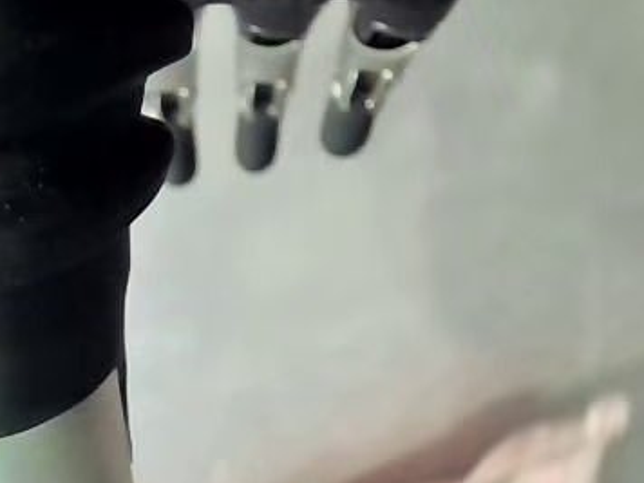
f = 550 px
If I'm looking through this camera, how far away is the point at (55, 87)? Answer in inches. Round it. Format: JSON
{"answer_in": 2}
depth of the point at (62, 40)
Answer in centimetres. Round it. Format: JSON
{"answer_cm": 5}
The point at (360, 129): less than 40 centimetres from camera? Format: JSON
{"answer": true}
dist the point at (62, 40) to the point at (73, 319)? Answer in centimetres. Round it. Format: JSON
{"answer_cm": 4}
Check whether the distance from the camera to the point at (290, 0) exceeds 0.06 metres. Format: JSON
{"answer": true}
